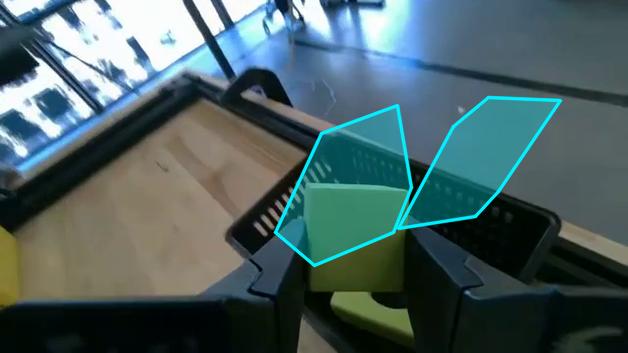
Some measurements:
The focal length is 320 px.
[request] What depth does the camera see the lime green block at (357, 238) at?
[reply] 0.093 m
